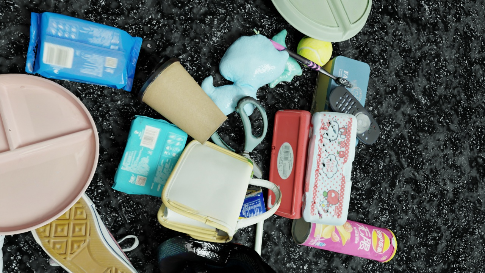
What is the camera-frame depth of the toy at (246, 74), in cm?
62.3
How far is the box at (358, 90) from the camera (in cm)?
68.9
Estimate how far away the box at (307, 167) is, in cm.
63.1
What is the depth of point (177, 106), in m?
0.51
